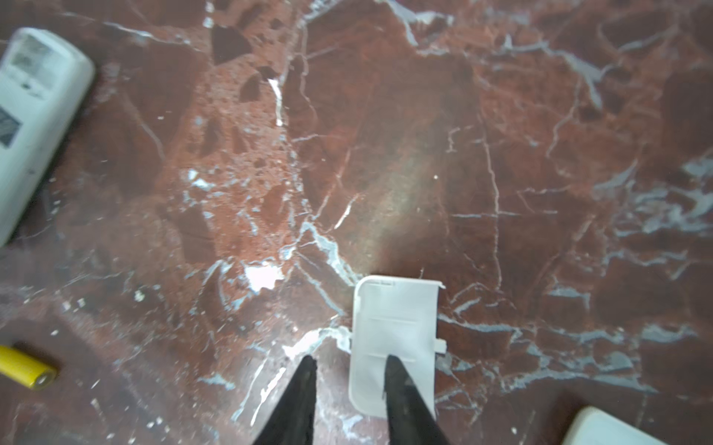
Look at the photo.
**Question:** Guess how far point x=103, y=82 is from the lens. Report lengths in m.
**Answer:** 0.166 m

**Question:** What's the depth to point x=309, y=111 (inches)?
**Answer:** 5.4 in

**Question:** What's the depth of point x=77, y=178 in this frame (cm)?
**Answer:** 16.3 cm

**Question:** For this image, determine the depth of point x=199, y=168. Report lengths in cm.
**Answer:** 14.7 cm

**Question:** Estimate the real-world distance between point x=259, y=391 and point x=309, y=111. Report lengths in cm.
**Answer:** 14.0 cm

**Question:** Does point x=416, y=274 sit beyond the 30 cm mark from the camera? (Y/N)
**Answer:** N

